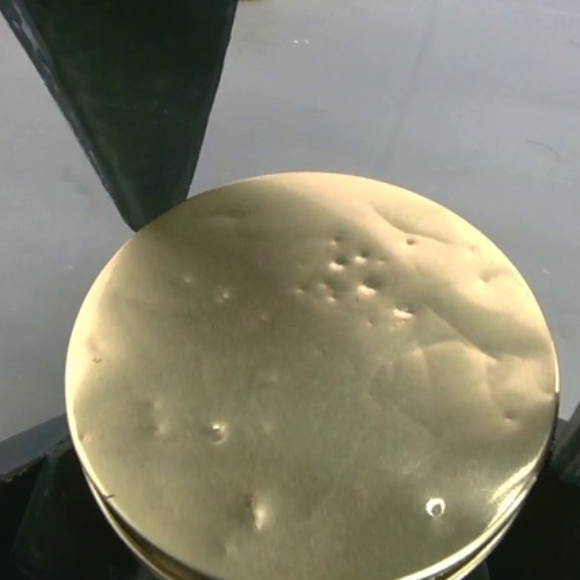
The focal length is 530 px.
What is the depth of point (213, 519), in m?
0.071
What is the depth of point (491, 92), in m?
0.239
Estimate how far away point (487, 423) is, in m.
0.079
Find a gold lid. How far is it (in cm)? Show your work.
Position in the image: (313, 378)
Edge pixels: (67, 397), (556, 397)
Span in pixels = 556 - 67 = 489 px
Real span: about 7.6 cm
Depth = focal length * real span / span in pixels = 530 * 7.6 / 489 = 8.2 cm
